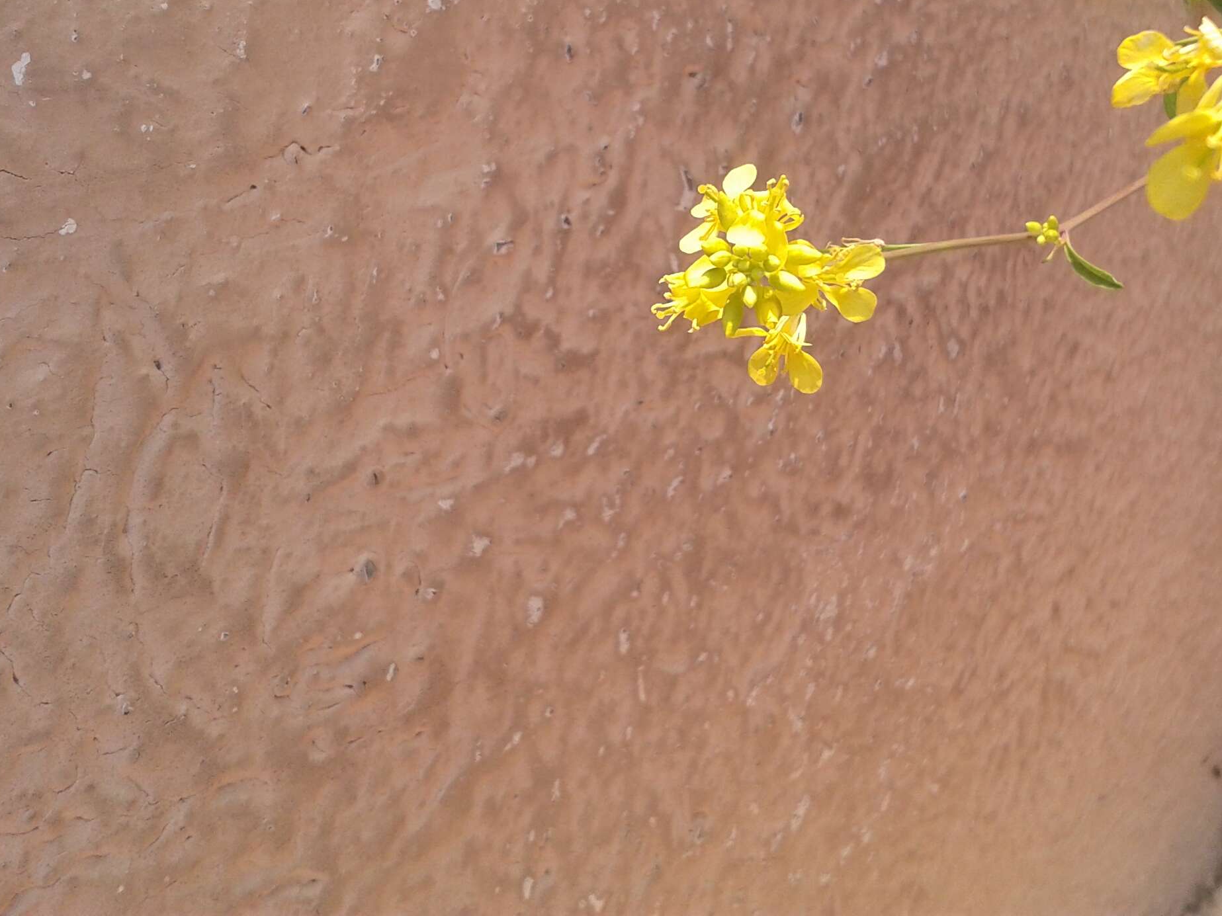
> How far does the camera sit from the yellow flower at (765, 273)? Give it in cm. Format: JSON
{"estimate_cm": 33.9}
